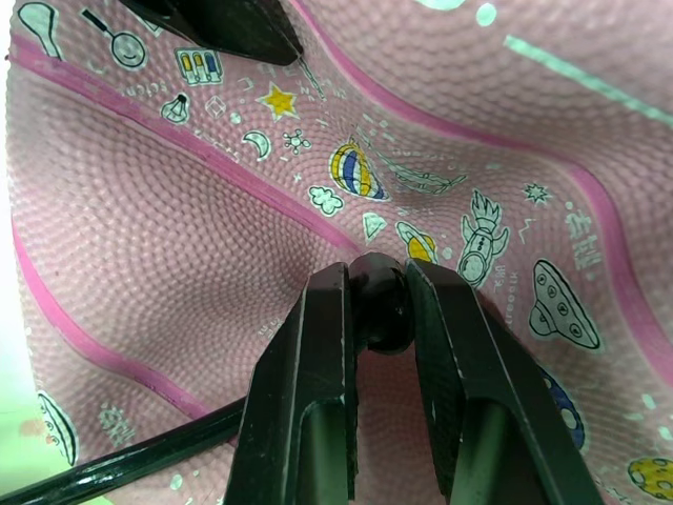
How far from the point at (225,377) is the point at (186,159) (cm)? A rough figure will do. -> 5 cm
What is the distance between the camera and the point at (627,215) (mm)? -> About 64 mm from the camera.
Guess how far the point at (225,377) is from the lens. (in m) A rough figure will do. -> I'd say 0.10 m.
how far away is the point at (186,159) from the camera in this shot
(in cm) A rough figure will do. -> That's 9 cm.
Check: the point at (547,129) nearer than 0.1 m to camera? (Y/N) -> Y.
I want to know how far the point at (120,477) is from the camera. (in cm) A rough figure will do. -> It's about 9 cm away.
